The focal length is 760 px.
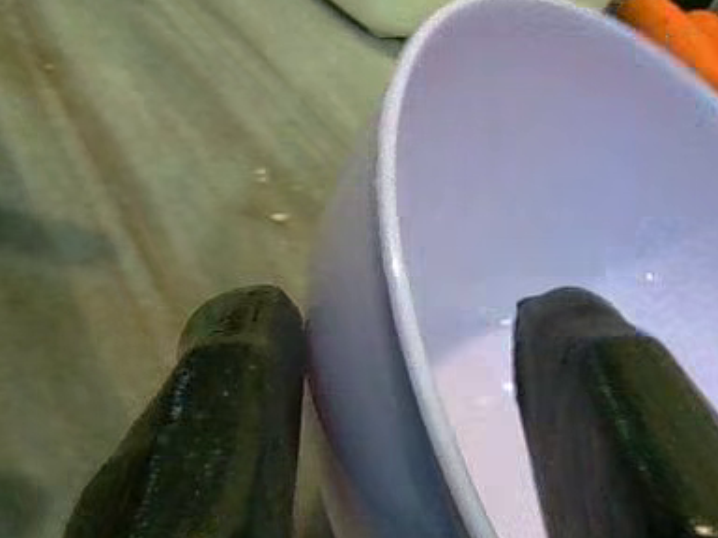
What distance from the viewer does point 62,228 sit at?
182mm

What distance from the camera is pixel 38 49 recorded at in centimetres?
24.2

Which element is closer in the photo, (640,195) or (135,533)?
(135,533)

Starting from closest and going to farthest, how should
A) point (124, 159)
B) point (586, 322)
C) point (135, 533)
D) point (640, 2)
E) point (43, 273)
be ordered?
point (135, 533) < point (586, 322) < point (43, 273) < point (124, 159) < point (640, 2)

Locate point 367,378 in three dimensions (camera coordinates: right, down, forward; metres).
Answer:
(0.001, 0.012, 0.083)

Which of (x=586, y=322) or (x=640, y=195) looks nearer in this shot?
(x=586, y=322)

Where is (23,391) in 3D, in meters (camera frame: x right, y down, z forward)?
(-0.062, 0.023, 0.143)

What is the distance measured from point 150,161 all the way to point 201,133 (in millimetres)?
25

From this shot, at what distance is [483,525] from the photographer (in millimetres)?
70

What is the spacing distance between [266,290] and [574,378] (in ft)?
0.135

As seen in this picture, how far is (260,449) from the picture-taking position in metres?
0.066

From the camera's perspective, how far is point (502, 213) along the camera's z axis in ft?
0.535

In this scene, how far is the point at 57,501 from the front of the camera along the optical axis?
128 mm

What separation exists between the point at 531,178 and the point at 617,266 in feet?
0.113

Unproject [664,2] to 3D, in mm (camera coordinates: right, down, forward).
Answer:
(180, -157, 443)

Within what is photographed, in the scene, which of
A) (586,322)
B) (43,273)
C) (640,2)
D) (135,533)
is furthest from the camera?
(640,2)

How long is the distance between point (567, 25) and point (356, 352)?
0.091 m

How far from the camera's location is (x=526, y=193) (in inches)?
6.43

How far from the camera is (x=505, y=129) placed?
0.153m

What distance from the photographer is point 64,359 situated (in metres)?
0.152

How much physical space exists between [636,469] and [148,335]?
12.3cm

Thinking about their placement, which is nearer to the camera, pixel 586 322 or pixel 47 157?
pixel 586 322

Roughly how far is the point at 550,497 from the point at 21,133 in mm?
175
